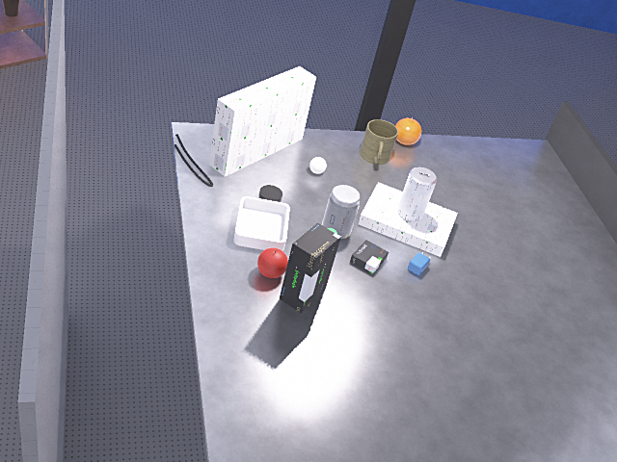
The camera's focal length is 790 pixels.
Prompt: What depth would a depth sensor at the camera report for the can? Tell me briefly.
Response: Roughly 6.1 ft.

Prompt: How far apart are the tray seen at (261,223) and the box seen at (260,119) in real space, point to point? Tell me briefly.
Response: Around 0.9 ft, point to point.

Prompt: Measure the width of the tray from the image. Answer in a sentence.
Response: I'd say 0.4 ft.

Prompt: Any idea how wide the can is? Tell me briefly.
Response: Maybe 0.2 ft.

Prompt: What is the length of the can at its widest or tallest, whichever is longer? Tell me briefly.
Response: Probably 0.4 ft.

